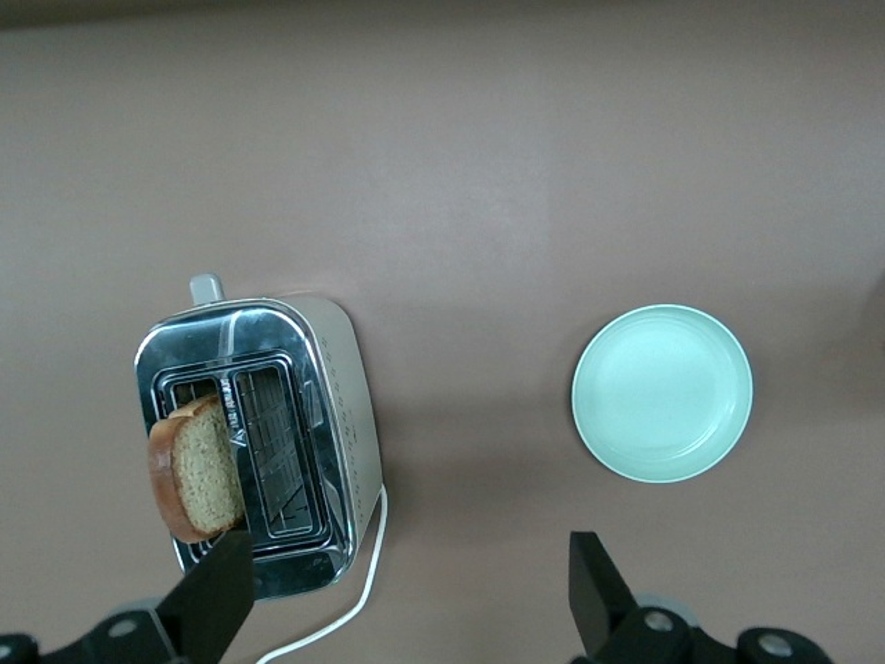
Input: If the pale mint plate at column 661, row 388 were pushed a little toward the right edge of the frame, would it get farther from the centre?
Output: yes
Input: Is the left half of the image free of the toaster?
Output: no
